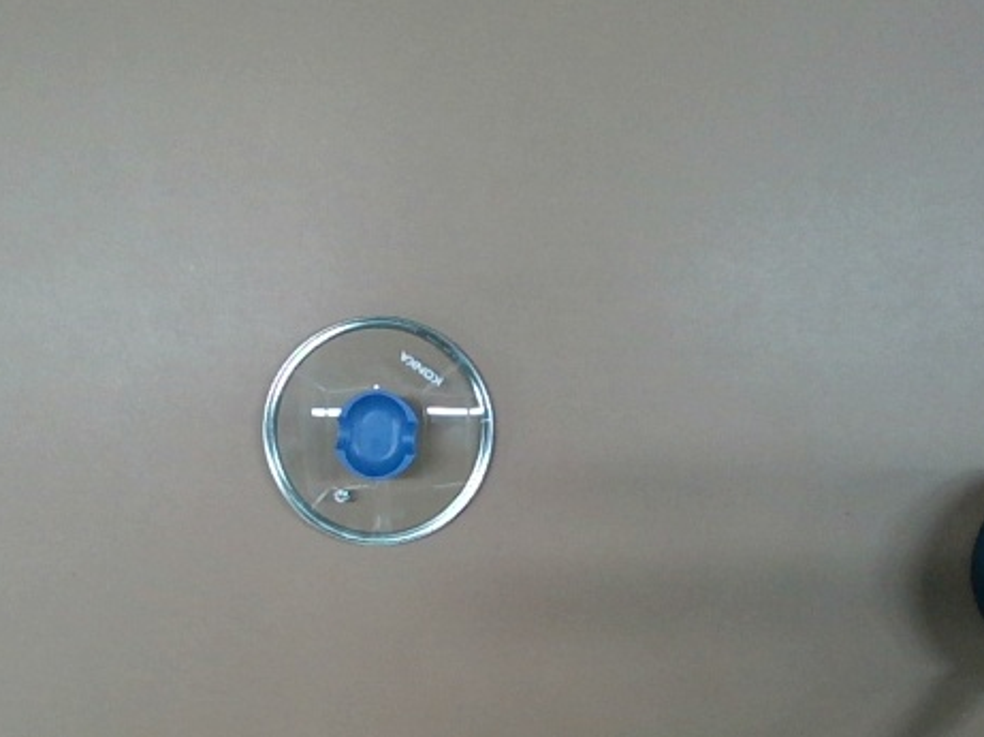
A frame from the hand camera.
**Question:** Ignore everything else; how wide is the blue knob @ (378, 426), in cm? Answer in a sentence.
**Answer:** To grasp the blue knob @ (378, 426), the gripper must open about 5.3 centimeters.

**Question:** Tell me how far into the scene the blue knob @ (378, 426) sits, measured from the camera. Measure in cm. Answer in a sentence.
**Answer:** The estimated depth of the blue knob @ (378, 426) from the camera is 56.8 centimeters.

